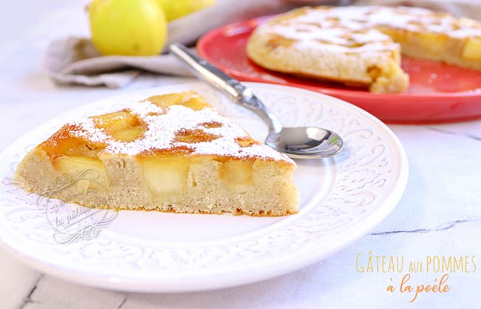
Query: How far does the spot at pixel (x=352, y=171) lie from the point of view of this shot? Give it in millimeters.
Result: 350 mm
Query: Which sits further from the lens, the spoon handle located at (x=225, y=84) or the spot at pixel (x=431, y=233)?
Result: The spoon handle located at (x=225, y=84)
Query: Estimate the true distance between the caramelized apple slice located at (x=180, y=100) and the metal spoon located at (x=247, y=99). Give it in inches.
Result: 1.4 in
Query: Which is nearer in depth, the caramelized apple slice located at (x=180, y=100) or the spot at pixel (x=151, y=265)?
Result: The spot at pixel (x=151, y=265)
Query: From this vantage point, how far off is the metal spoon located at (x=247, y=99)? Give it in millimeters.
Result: 407 mm
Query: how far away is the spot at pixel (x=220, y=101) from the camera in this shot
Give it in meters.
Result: 0.422 m
